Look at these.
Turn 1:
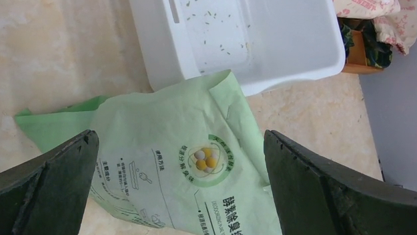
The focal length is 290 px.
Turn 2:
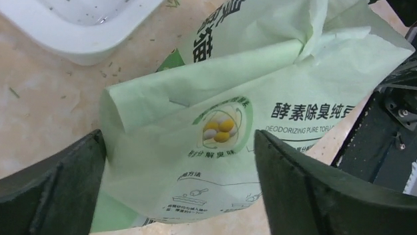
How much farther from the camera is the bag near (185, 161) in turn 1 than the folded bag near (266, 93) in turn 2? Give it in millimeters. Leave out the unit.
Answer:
76
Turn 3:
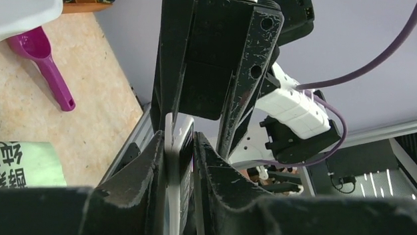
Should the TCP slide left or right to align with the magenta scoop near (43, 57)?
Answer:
left
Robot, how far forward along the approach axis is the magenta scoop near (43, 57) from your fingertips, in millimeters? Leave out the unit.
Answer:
291
